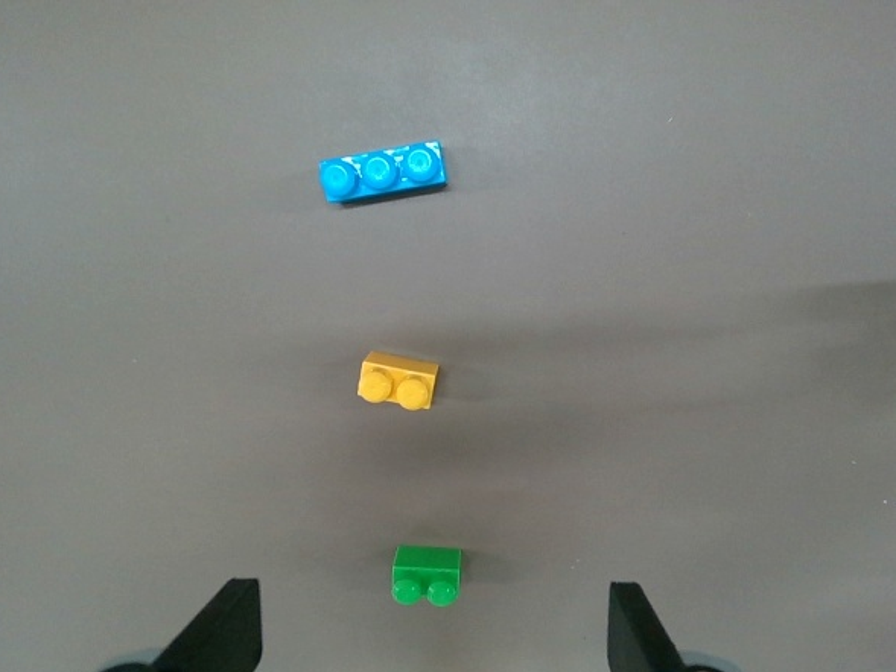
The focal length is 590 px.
**Question:** Is the blue brick at (381, 174) down or up from the green brick at (425, 570) as it appears in the image?
**Answer:** up

**Question:** Should the blue brick at (381, 174) go left or right, in this view, to end up in line with the gripper?
**Answer:** right

**Question:** If the yellow block at (390, 379) stays put, must the gripper move to the right to align with it?
**Answer:** nope

**Question:** Seen in this image, does the green brick at (425, 570) lie right or left of the gripper?
**Answer:** left

